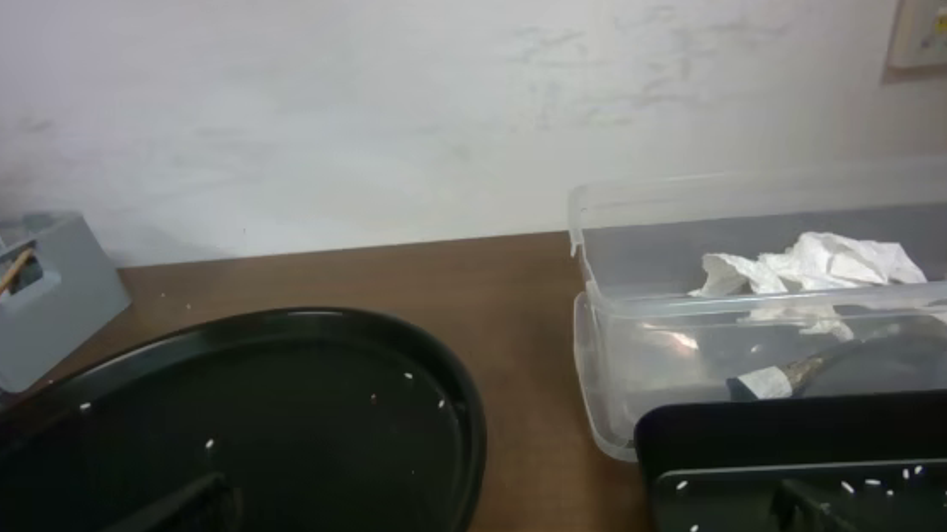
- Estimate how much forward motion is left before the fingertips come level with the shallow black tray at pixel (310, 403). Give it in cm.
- 25.4 centimeters from the fingertips.
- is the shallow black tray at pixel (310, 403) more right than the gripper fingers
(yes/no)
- No.
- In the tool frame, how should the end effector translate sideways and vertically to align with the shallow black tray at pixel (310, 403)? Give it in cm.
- It's 13.7 centimeters left and 15.6 centimeters down.
